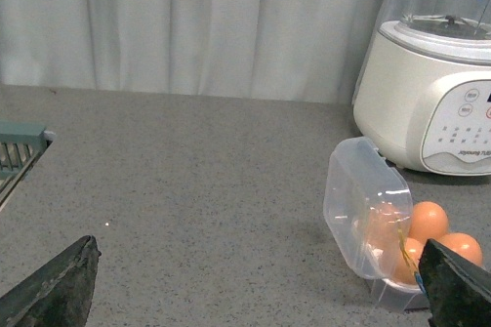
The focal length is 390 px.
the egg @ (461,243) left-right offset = 20.0 centimetres to the right
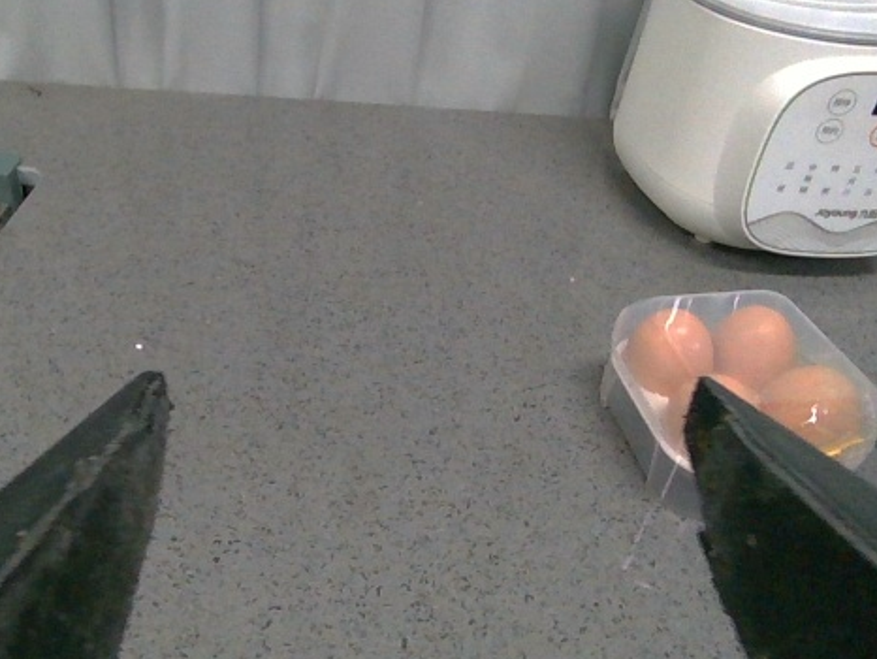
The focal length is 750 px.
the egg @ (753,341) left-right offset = 19.4 centimetres to the right
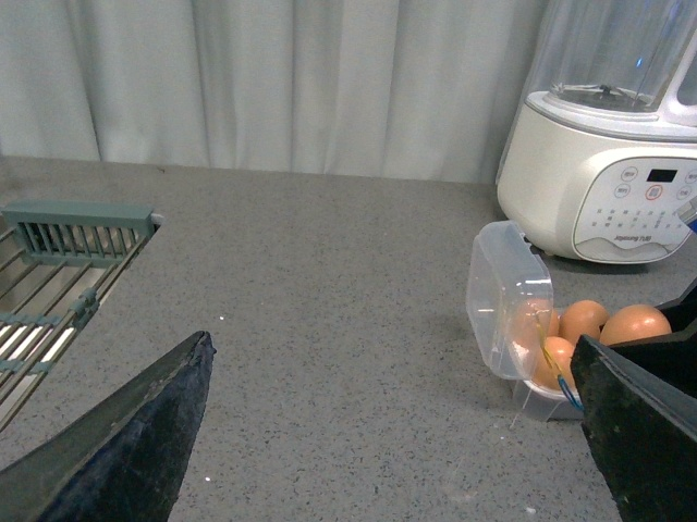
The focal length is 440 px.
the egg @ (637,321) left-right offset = 19.9 centimetres to the right
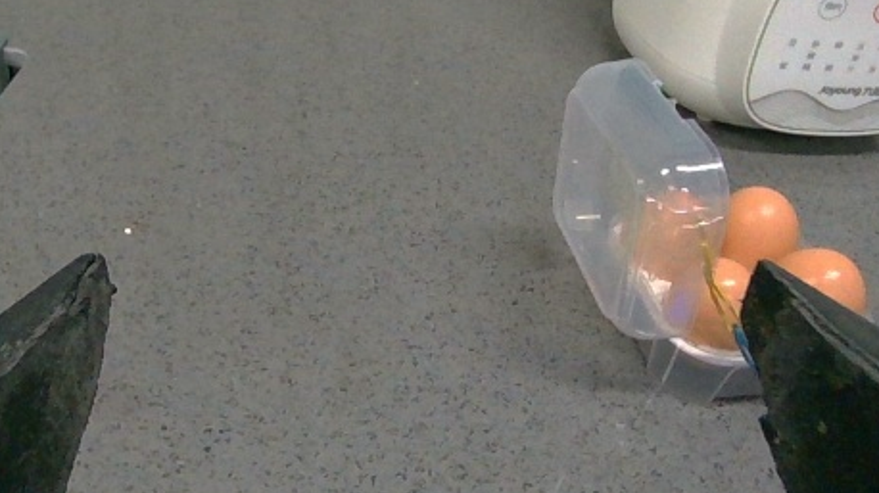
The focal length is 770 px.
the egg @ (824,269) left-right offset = 20.0 centimetres to the right
